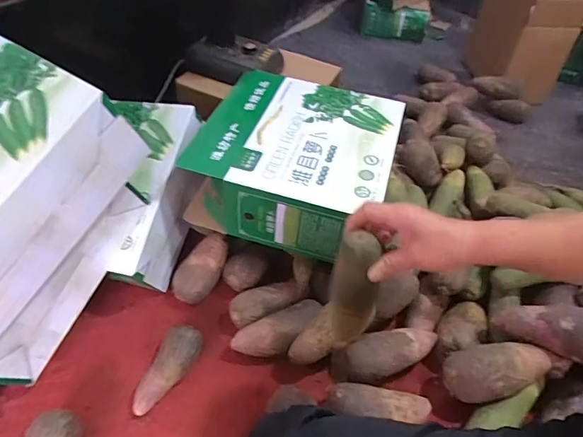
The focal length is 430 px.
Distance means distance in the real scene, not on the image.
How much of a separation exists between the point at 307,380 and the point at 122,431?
308 millimetres

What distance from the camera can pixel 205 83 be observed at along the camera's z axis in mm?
1153

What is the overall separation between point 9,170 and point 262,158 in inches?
15.00

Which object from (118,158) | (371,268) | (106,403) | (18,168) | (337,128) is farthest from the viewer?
(337,128)

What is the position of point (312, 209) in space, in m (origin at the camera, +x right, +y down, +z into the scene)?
(0.034, -0.014, 0.702)

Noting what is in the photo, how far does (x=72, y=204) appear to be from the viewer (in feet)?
1.94

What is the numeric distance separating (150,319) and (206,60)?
2.335 ft

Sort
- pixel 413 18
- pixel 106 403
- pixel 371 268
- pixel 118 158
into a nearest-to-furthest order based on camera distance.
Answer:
pixel 371 268, pixel 118 158, pixel 106 403, pixel 413 18

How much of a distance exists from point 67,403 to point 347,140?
65.8cm

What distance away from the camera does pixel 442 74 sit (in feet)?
5.34

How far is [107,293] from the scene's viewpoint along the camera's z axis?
84.6cm

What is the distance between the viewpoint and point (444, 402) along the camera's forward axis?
28.72 inches

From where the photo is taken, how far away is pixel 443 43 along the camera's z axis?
77.91 inches

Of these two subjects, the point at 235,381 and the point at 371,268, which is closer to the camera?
the point at 371,268

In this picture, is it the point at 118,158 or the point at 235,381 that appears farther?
the point at 235,381

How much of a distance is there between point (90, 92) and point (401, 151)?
696 millimetres

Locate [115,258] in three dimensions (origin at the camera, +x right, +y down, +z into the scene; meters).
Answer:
(-0.307, 0.070, 0.753)

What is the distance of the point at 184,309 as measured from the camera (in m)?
0.84

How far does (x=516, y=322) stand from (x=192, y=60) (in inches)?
39.55

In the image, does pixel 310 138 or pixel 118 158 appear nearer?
pixel 118 158

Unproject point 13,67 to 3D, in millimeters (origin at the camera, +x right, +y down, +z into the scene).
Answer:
(-375, -203, 580)

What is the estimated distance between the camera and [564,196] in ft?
3.61

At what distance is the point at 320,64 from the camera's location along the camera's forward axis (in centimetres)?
129.5
